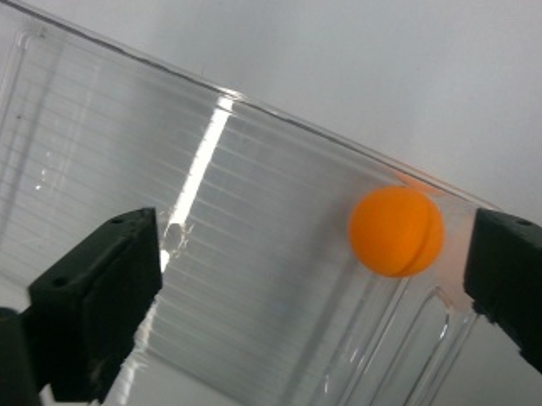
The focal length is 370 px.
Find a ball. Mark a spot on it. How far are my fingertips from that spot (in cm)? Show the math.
Where the fingertips would meet: at (312, 227), depth ≈ 11.4 cm
Ball: at (393, 230), depth ≈ 15.2 cm
Forward = object depth − fingertip depth = 15.2 − 11.4 = 3.8 cm
Right of the fingertips ≈ 3.7 cm
Down from the fingertips ≈ 0.4 cm
Distance = √(forward² + right² + down²) = √(3.8² + 3.7² + 0.4²) = 5.3 cm
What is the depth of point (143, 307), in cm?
8.4
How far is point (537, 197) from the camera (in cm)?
18.0
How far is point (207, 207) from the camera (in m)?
0.209
